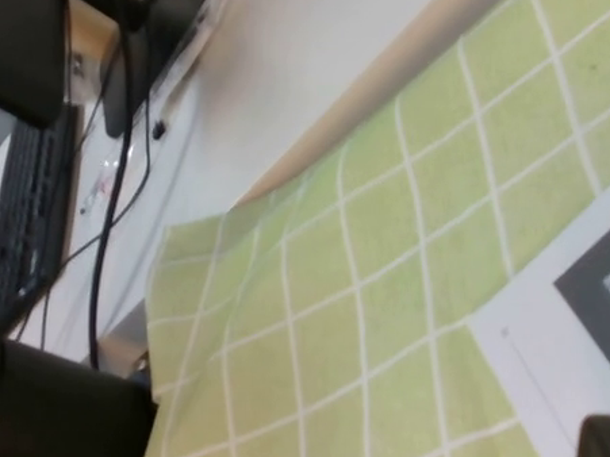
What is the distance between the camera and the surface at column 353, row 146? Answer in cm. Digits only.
38.4

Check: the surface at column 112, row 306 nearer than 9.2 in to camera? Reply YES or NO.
NO

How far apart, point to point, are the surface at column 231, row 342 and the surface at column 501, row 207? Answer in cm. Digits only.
15.1

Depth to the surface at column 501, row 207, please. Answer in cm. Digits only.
29.0

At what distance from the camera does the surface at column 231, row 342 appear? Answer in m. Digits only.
0.381

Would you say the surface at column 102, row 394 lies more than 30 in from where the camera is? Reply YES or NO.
NO

